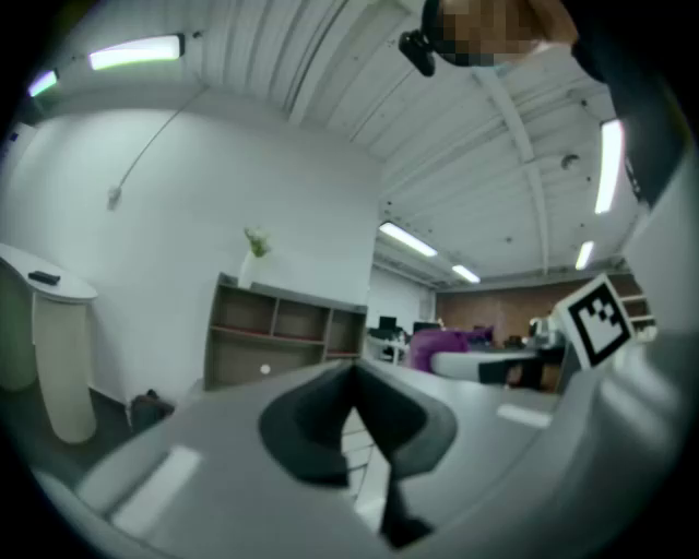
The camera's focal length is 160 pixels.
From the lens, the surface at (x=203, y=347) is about 0.67 m away.
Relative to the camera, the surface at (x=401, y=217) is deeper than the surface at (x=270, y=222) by 1.65 m.
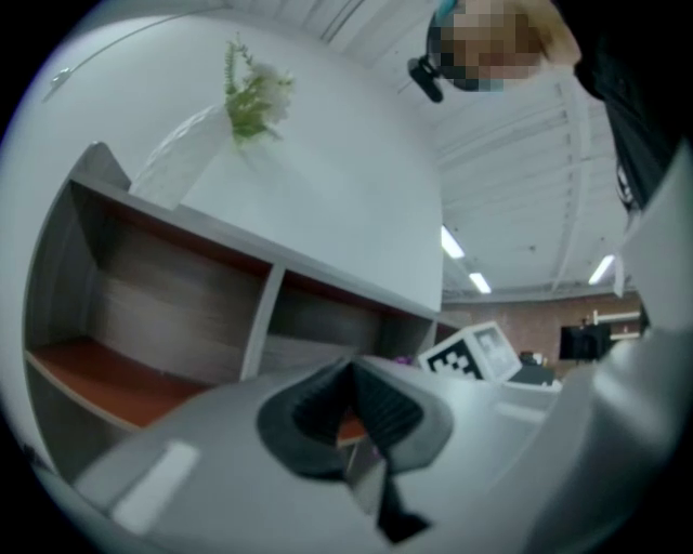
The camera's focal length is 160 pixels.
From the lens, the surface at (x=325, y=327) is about 0.32 m away.
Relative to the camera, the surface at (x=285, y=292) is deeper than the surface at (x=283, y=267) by 0.13 m.
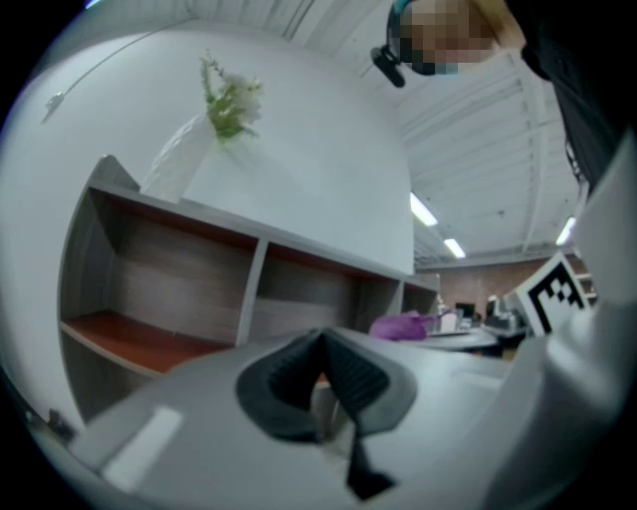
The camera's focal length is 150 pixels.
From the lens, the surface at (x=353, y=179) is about 0.49 m away.
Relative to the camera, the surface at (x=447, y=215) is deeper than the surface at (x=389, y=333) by 2.22 m.
